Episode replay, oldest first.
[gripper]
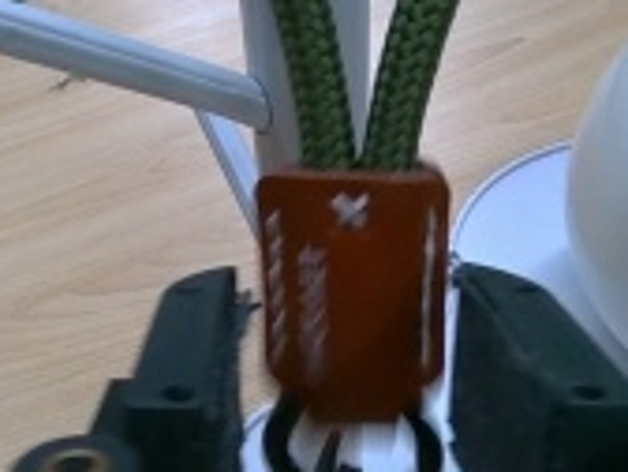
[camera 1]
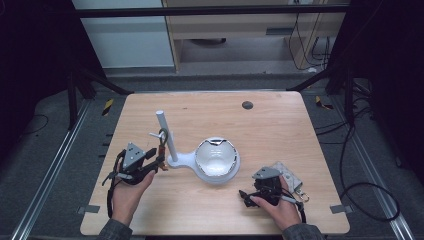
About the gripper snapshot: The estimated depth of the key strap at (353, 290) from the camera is 4 inches.
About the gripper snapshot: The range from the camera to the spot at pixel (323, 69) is 4 inches.
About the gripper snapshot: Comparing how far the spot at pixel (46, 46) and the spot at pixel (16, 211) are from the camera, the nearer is the spot at pixel (46, 46).
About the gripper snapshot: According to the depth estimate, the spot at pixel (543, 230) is 12 inches from the camera.
